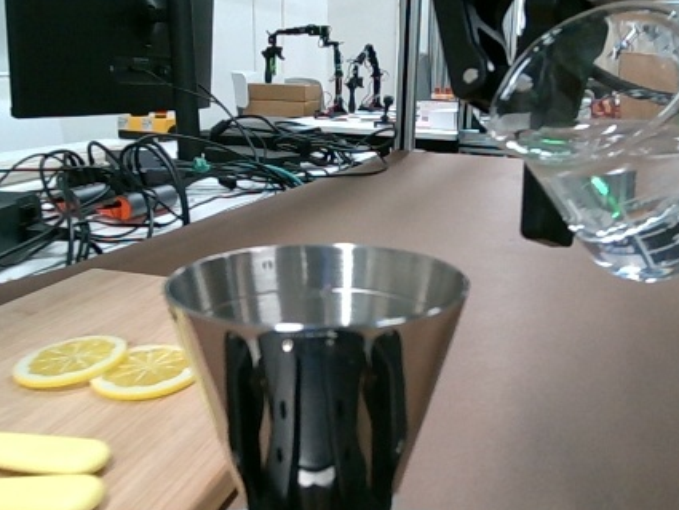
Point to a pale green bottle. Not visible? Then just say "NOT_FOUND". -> NOT_FOUND
Find any cup. Give the pixel, then the depth in meters. Not visible? Then just say "NOT_FOUND". -> (627, 151), 0.184 m
